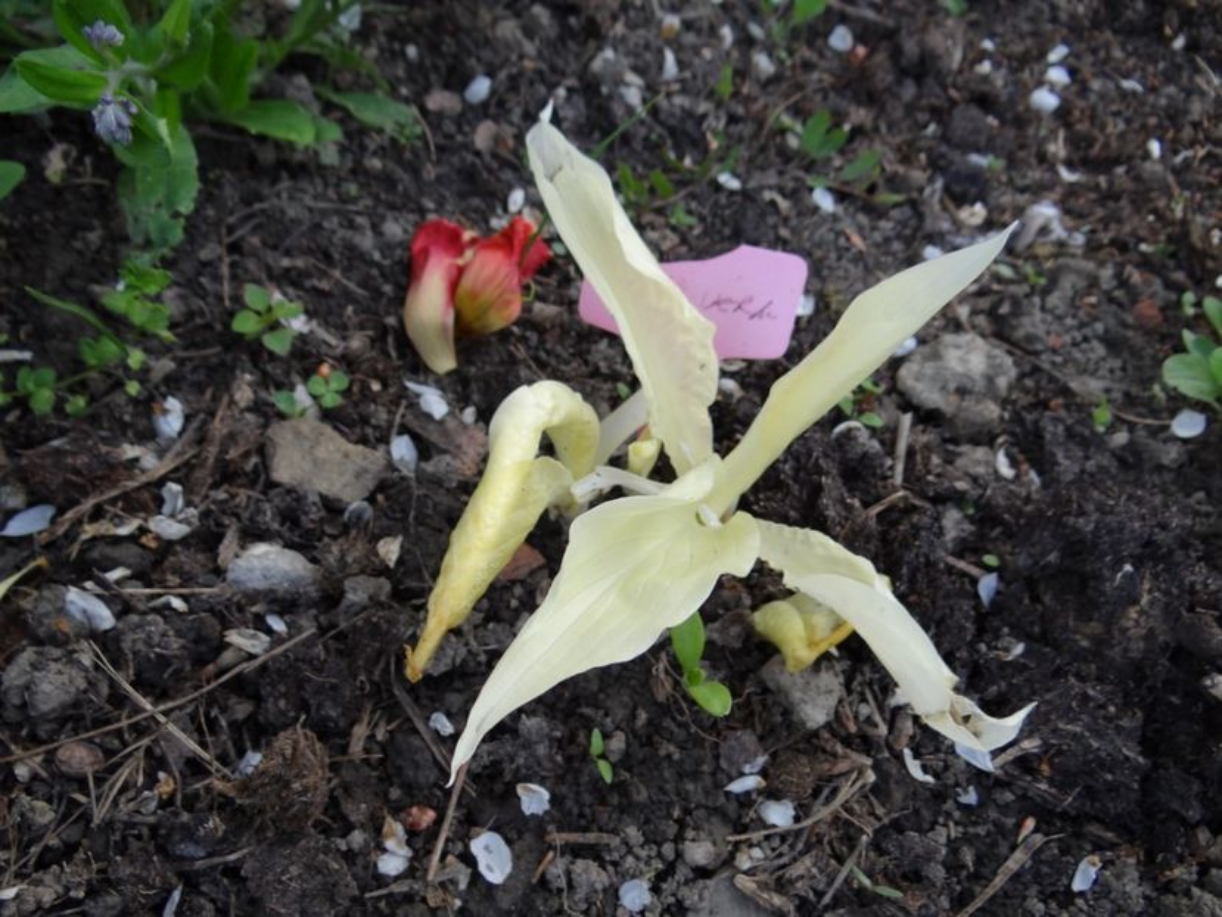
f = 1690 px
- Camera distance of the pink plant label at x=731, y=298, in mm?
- 451 mm or so.
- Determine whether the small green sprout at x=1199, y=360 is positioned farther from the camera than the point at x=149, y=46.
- Yes.
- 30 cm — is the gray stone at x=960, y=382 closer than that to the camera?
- No.
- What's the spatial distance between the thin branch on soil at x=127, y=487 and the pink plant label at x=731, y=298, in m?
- About 0.167 m apart.
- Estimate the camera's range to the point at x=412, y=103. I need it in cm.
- Depth: 53.3 cm.
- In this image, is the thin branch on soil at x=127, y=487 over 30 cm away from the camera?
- Yes.
